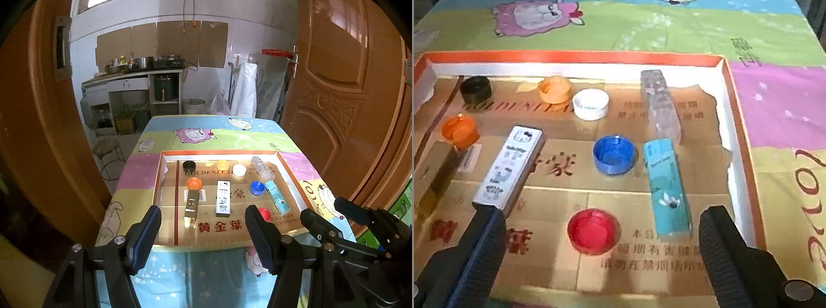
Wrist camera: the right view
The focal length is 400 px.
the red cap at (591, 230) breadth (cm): 3
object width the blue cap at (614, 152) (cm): 3
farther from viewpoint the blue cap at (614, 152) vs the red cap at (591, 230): blue cap
